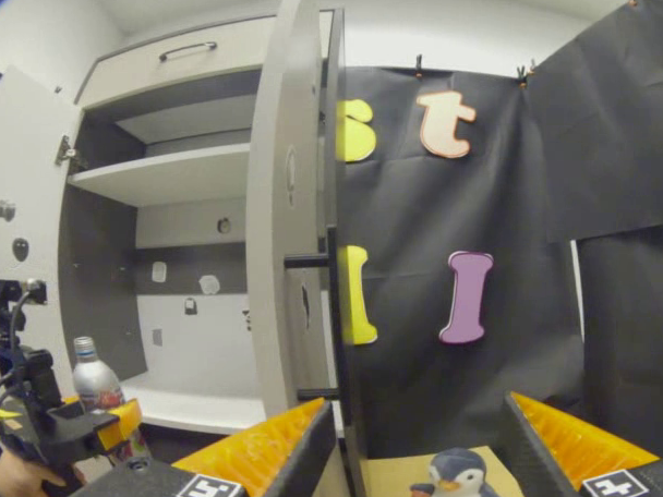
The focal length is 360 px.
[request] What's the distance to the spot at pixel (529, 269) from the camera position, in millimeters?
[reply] 900
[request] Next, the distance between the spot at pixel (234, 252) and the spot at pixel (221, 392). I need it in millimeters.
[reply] 319
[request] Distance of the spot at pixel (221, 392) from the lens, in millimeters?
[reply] 602
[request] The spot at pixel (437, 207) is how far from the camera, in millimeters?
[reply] 964
